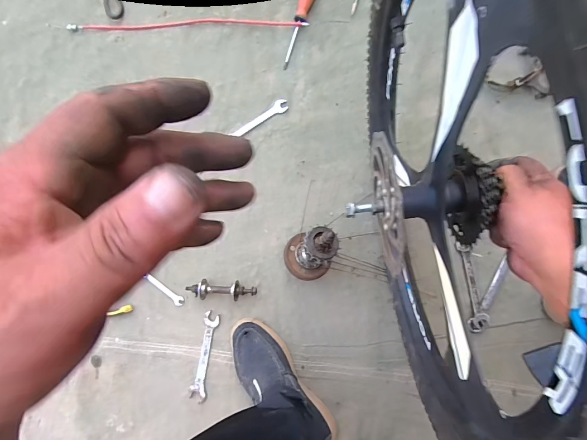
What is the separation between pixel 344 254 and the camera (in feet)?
2.025

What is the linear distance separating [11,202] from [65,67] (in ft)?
2.689

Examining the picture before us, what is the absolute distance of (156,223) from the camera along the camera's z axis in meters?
0.095

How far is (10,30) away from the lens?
2.399 feet

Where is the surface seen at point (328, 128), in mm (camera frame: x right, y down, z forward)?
(69, -181, 649)

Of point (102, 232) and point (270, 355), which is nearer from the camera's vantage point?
point (102, 232)

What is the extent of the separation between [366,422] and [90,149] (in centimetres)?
66.3

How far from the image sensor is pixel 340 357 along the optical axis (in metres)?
0.621

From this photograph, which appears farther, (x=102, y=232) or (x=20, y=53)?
(x=20, y=53)

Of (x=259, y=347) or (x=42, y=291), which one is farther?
(x=259, y=347)

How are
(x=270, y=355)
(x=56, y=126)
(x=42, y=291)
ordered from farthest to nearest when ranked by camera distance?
(x=270, y=355) → (x=56, y=126) → (x=42, y=291)

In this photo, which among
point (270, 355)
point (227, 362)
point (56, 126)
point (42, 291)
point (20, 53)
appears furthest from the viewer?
point (20, 53)

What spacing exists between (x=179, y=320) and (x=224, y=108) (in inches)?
17.55

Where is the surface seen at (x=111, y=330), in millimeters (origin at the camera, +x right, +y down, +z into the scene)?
(-381, 233, 685)

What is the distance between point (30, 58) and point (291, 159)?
2.101 feet

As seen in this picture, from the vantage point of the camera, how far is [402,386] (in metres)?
0.599

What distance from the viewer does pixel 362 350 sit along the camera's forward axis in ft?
2.011

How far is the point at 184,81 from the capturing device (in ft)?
0.443

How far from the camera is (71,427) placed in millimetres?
711

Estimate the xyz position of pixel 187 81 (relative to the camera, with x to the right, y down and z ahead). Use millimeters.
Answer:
(-44, -58, 135)

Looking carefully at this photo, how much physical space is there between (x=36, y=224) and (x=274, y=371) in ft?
1.777

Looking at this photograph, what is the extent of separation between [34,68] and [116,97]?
853 mm

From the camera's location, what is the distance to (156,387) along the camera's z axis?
681mm
